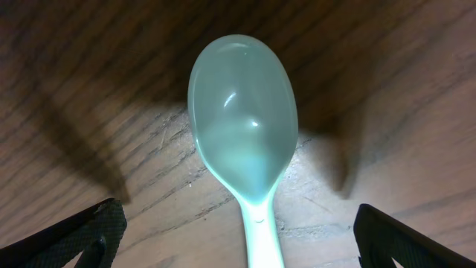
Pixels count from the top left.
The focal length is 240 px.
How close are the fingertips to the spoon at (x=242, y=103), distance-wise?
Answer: 4.9 centimeters
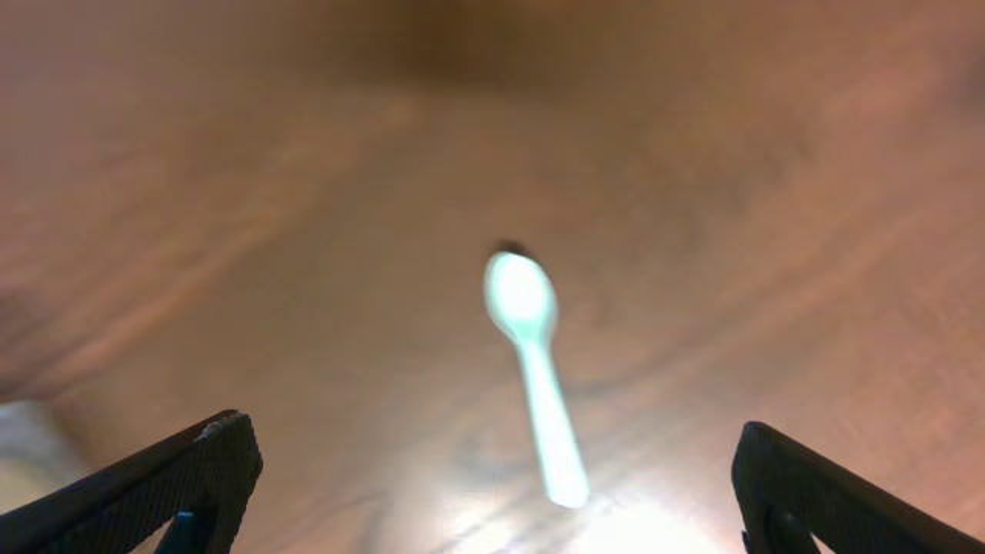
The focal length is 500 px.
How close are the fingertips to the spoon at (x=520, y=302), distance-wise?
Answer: 21.6 centimeters
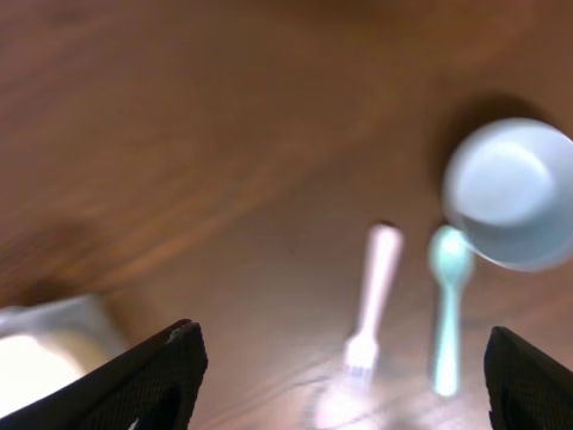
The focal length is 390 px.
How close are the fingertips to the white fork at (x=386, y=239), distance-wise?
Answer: 27.3 centimeters
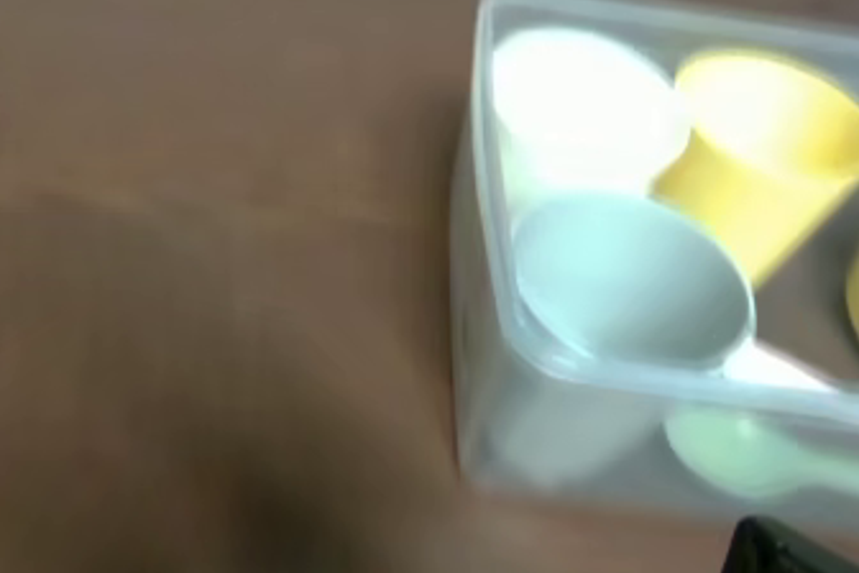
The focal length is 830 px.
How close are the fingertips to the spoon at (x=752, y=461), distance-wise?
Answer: 21.3 centimeters
